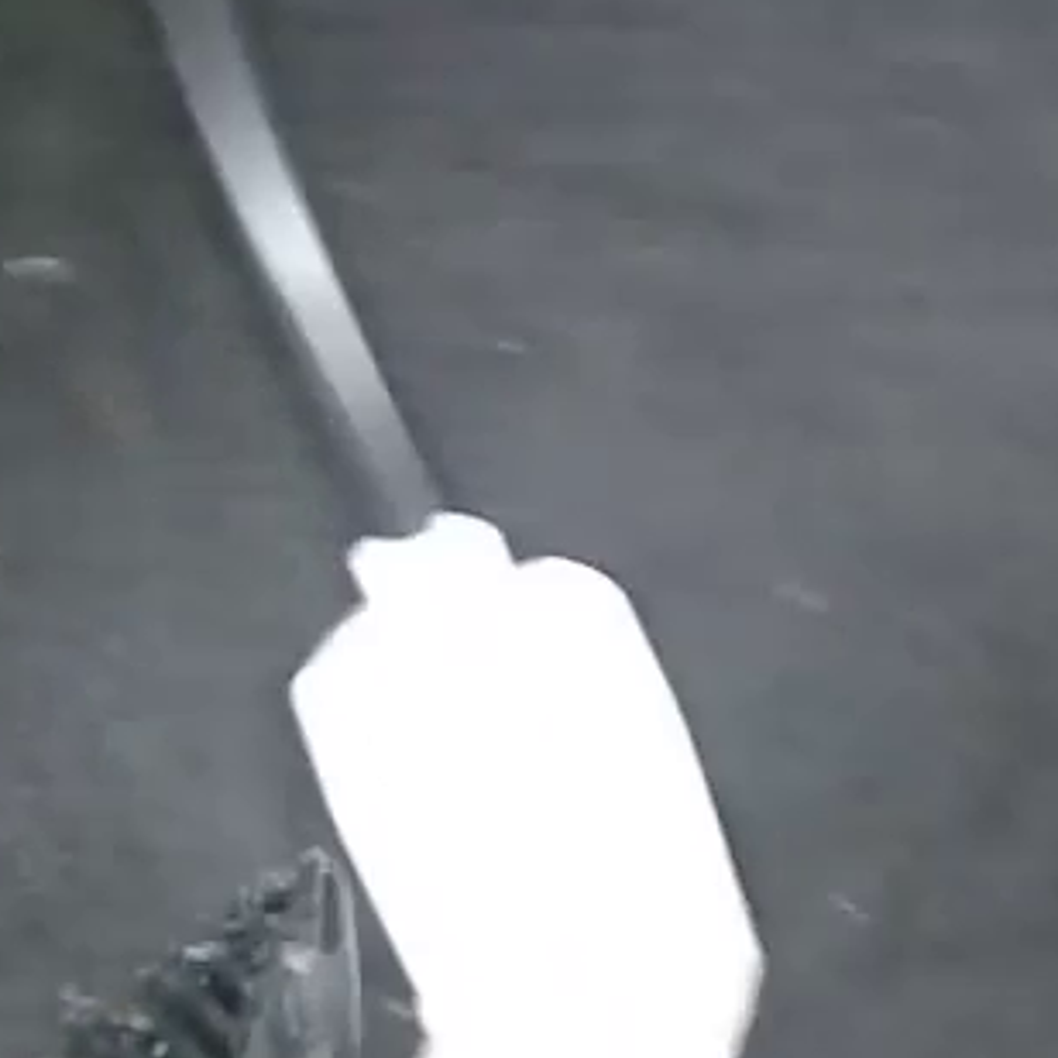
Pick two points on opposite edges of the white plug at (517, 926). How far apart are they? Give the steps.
Actual size ≈ 4.0 cm
Edges: (389, 937), (752, 907)
Size in pixels = sqrt((752 - 389)^2 + (937 - 907)^2) = 364 px
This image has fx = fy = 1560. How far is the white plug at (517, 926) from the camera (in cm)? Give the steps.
Distance from the camera = focal length * actual size / size in pixels = 1560 * 4.0 / 364 = 17.1 cm
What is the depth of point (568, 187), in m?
0.139
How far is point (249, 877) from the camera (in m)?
0.172
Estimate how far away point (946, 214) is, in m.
0.140
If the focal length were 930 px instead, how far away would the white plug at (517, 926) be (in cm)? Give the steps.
Distance from the camera = focal length * actual size / size in pixels = 930 * 4.0 / 364 = 10.2 cm
